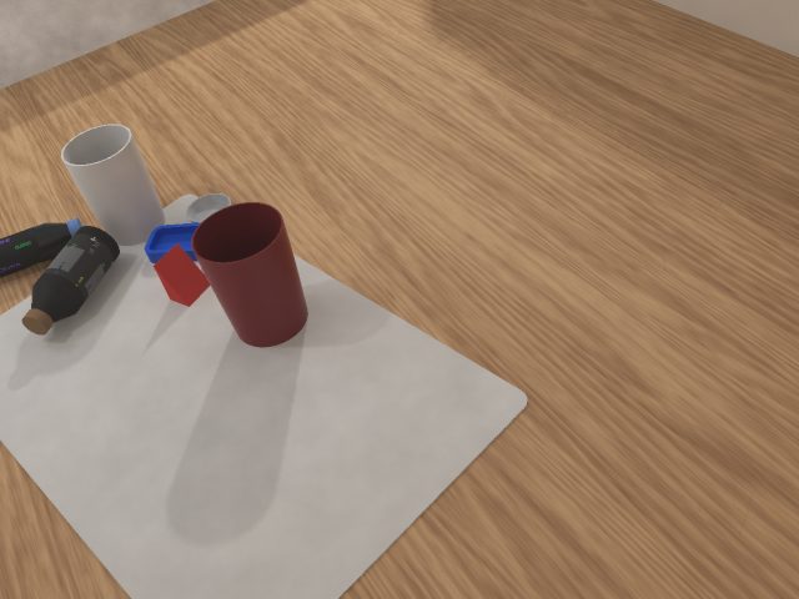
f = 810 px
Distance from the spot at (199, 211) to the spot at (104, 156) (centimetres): 13 cm
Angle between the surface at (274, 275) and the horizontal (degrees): 88°
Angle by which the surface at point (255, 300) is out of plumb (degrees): 3°
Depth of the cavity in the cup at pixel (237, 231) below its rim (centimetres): 12 cm
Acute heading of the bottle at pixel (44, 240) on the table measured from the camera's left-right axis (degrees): 22°
